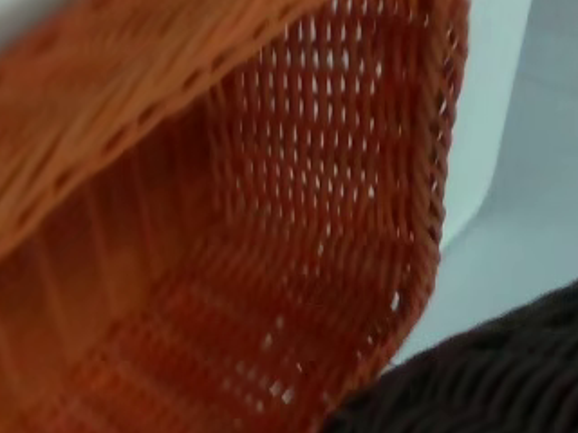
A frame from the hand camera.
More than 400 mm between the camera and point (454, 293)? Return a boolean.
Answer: true
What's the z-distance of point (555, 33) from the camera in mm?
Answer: 1035 mm
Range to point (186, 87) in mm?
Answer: 247 mm
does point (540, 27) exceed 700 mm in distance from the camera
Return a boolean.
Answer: true
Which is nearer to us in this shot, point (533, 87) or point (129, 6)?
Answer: point (129, 6)
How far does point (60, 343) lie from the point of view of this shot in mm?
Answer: 367 mm
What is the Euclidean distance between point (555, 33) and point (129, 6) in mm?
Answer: 805 mm
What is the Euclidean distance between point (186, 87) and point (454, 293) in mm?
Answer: 496 mm
